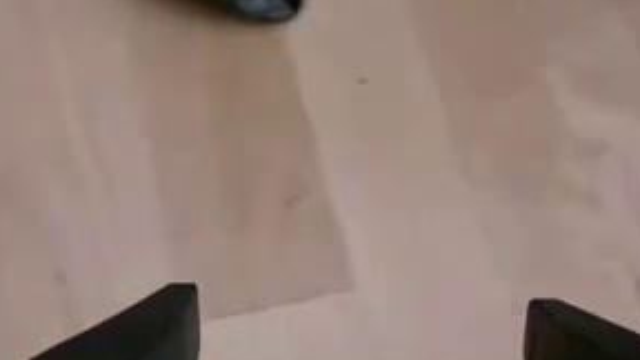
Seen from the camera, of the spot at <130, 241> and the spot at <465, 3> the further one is the spot at <465, 3>.
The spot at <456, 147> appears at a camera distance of 22.3 cm.
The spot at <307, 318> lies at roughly 18.5 cm from the camera.
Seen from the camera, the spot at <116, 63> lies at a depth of 19.5 cm.
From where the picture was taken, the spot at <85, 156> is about 18.2 cm away.
